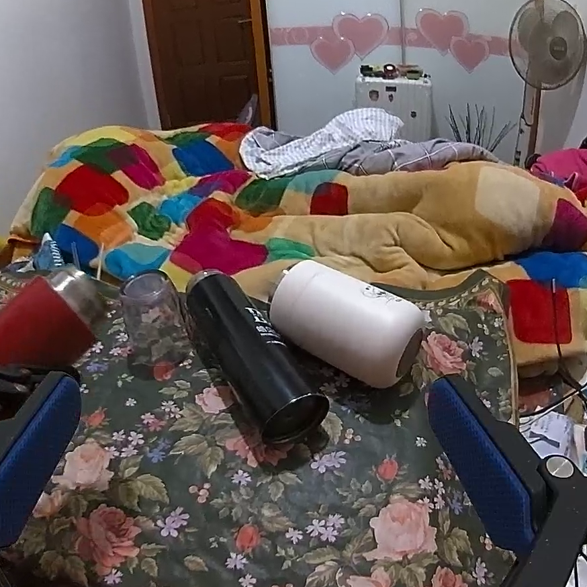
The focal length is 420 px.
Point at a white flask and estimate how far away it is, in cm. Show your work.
Location: (344, 322)
Opposite edges: (327, 363), (364, 282)
Span in the image = sqrt((364 - 327)**2 + (363 - 282)**2) = 89 px
Real span ~ 8.2 cm
Depth = focal length * real span / span in the image = 420 * 8.2 / 89 = 38.7 cm
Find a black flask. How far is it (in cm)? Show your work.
Location: (257, 355)
Opposite edges: (224, 378), (279, 336)
Span in the image = sqrt((279 - 224)**2 + (378 - 336)**2) = 69 px
Real span ~ 6.2 cm
Depth = focal length * real span / span in the image = 420 * 6.2 / 69 = 37.7 cm
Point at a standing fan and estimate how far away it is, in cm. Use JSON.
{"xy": [547, 43], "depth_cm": 120.3}
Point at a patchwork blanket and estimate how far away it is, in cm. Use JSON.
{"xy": [197, 214], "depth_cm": 85.7}
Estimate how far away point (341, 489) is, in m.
0.294
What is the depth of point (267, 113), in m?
2.198
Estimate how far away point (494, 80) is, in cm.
177.8
